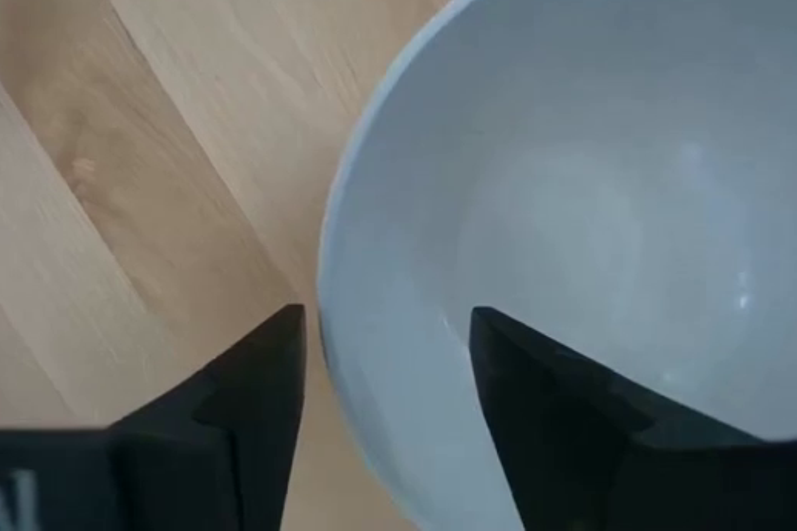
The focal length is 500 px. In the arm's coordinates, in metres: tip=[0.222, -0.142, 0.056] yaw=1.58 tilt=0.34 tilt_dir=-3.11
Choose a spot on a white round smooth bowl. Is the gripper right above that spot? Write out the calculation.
White round smooth bowl: at (580, 187)
Spot straight below the gripper: (377, 323)
Gap right in the picture ~ 0.066 m
Gap up in the picture ~ 0.039 m
Picture right, in the arm's axes = (cos(yaw), sin(yaw)) = (cos(1.58), sin(1.58)) = (-0.009, 1.000)
Picture up, in the arm's axes = (-sin(yaw), cos(yaw)) = (-1.000, -0.009)
Move = gap right * picture right + gap up * picture up = 0.066 * (-0.009, 1.000) + 0.039 * (-1.000, -0.009) = (-0.040, 0.066) m
New position = tip + move = (0.222, -0.142) + (-0.040, 0.066) = (0.182, -0.076) m
Distance to move = sqrt((-0.040)**2 + 0.066**2) = 0.077 m
Lined up (within 0.02 m)? 0.077 >= 0.02, so no
